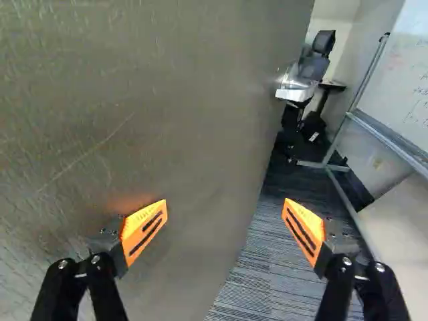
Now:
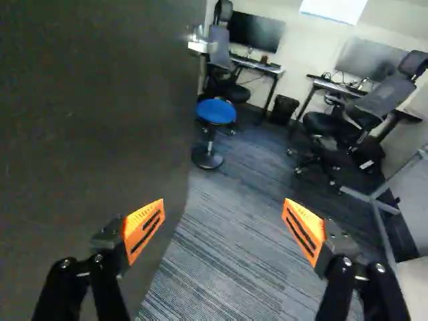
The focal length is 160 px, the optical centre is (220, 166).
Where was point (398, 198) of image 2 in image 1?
[345, 157]
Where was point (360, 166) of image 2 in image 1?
[309, 140]
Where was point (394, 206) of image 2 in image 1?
[344, 165]
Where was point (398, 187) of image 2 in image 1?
[343, 148]
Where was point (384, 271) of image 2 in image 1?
on the gripper
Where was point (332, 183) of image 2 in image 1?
[289, 160]
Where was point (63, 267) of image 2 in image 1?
on the gripper
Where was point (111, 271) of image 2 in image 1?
on the gripper
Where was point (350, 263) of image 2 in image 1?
on the gripper
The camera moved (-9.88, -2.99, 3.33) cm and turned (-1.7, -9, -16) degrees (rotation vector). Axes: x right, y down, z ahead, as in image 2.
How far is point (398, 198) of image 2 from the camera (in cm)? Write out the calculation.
Same point in image 1: (345, 157)
Lens distortion: too large to triangulate
Depth by eye ≈ 154.3 cm
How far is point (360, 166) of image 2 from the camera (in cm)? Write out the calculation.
Same point in image 1: (309, 140)
Lens distortion: small
Corrected for the turn = (309, 140) rotated by (1.7, 9, 16) degrees = (351, 164)
Disparity in x = 351 - 360 = -9 px, too small to triangulate
Depth by eye ≈ 202.0 cm
